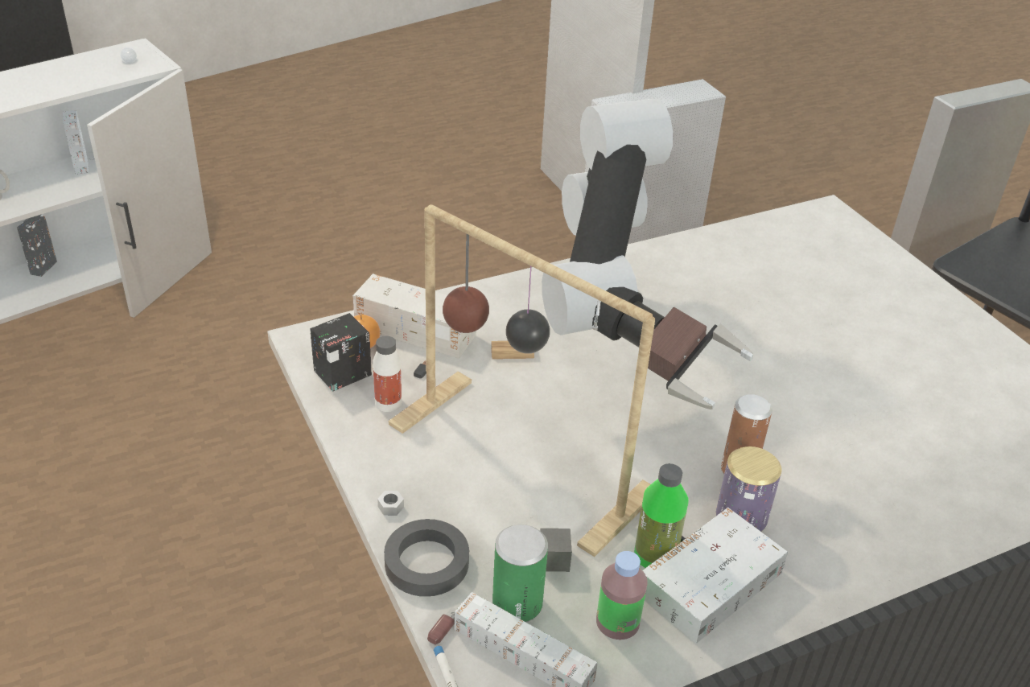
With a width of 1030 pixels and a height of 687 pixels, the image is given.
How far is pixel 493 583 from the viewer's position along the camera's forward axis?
4.567 feet

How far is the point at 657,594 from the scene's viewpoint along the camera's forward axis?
4.636ft

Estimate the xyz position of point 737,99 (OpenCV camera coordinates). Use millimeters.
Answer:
(920, -1010, 4502)

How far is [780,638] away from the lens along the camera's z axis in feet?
4.60

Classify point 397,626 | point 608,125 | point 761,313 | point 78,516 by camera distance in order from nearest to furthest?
point 608,125, point 761,313, point 397,626, point 78,516

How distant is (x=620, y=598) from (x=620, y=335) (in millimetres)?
411

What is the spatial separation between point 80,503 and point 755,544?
1809 millimetres

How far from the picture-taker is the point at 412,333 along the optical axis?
1821 millimetres

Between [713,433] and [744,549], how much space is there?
27.7cm

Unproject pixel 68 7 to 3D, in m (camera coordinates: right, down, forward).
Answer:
(-1.625, -1.224, 3.965)

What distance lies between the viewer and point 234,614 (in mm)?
2401

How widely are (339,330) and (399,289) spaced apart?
166 mm

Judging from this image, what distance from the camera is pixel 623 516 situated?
1536mm

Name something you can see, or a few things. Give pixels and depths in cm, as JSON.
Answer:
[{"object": "nut", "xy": [390, 498], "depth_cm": 155.3}, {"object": "bottle", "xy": [621, 597], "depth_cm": 133.8}]

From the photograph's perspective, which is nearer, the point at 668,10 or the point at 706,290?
the point at 706,290

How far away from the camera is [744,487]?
4.842 feet

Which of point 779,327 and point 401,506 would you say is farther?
point 779,327

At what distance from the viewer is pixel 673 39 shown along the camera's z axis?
16.238 feet
